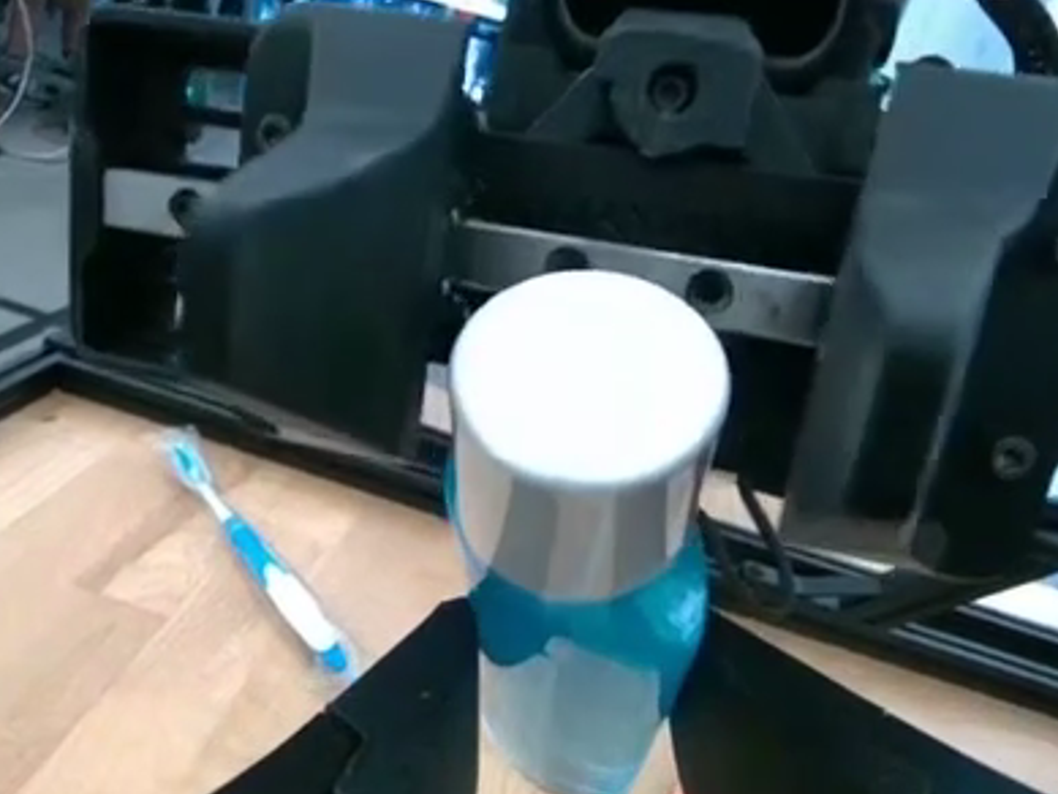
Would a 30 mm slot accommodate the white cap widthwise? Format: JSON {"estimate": true}
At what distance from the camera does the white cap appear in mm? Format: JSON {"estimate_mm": 69}
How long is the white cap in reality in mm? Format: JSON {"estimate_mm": 28}
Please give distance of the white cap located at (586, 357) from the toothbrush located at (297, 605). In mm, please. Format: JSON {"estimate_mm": 357}
